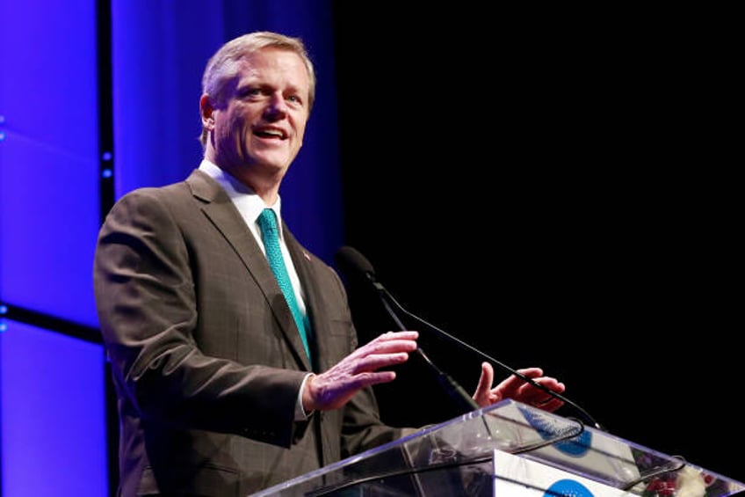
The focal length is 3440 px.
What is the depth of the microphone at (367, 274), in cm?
537.1
